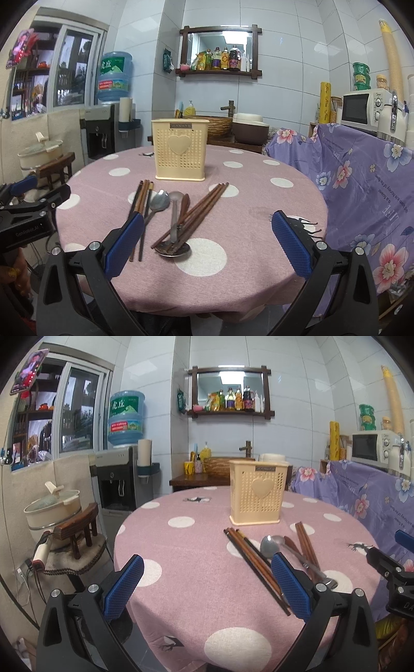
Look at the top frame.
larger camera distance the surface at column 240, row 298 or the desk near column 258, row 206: The desk near column 258, row 206.
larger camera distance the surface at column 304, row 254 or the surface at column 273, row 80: The surface at column 273, row 80.
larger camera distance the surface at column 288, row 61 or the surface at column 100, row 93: The surface at column 288, row 61.
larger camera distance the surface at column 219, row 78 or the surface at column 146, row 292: The surface at column 219, row 78.
